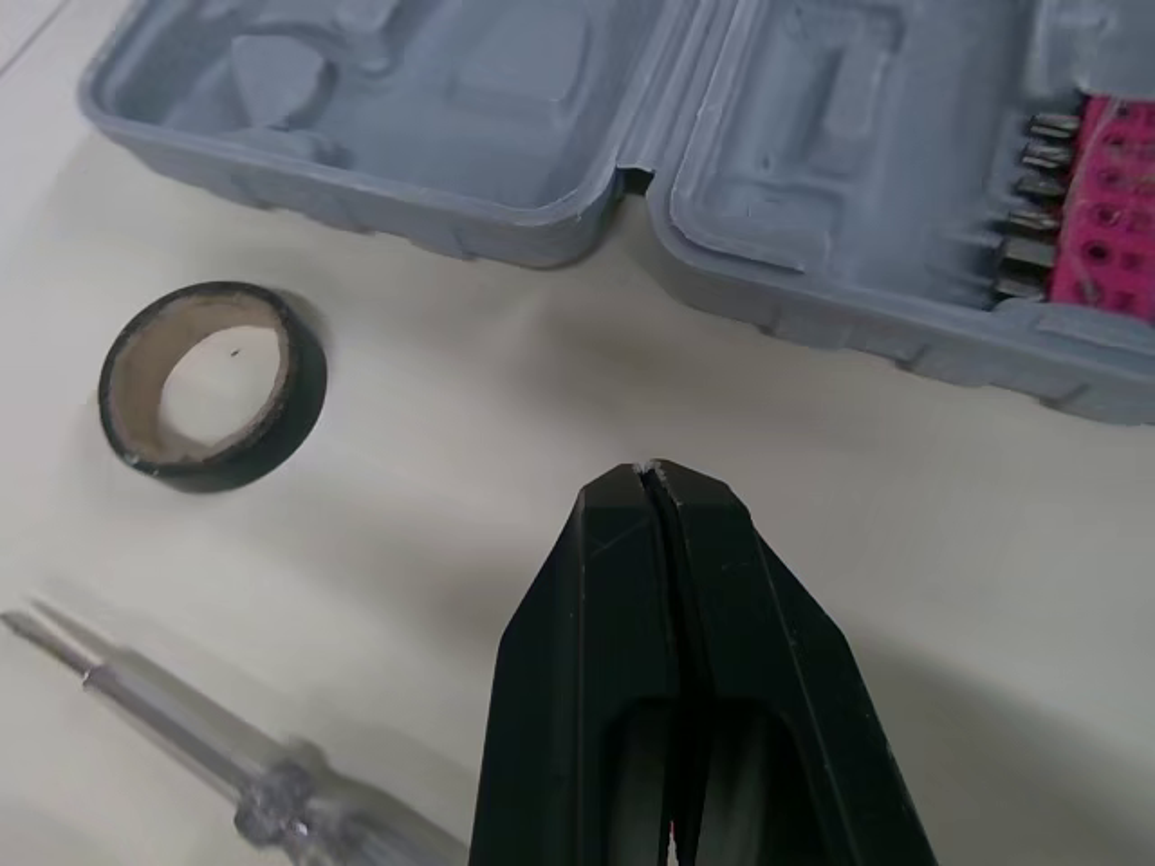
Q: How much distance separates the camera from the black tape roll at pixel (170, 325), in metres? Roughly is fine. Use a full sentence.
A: In camera coordinates, the black tape roll at pixel (170, 325) has a depth of 0.15m.
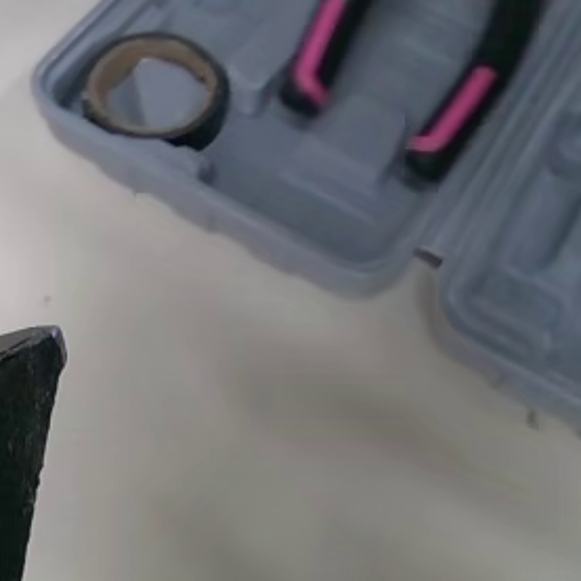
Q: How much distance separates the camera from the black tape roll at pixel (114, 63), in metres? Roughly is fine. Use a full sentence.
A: In camera coordinates, the black tape roll at pixel (114, 63) has a depth of 0.25m.
